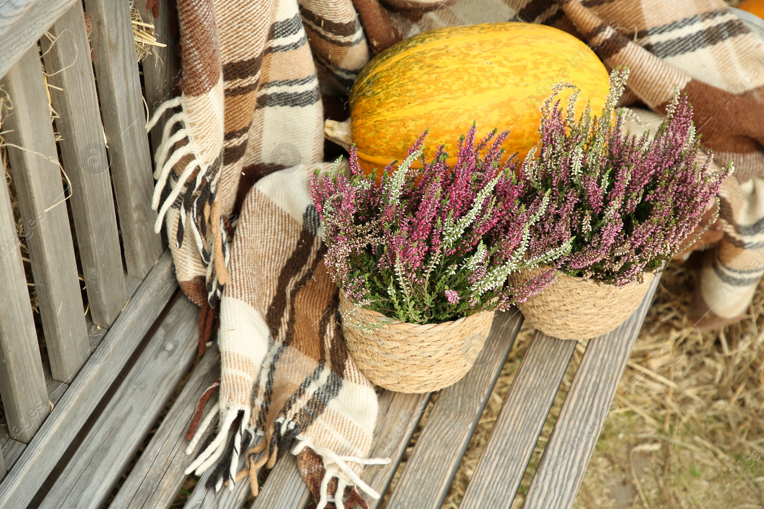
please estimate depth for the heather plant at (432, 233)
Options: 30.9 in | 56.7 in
30.9 in

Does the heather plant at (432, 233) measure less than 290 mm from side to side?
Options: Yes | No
Yes

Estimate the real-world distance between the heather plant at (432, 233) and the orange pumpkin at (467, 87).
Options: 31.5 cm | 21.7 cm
21.7 cm

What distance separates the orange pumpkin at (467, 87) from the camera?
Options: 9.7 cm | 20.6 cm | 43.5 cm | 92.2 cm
92.2 cm

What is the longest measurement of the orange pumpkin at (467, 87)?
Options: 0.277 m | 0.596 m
0.277 m

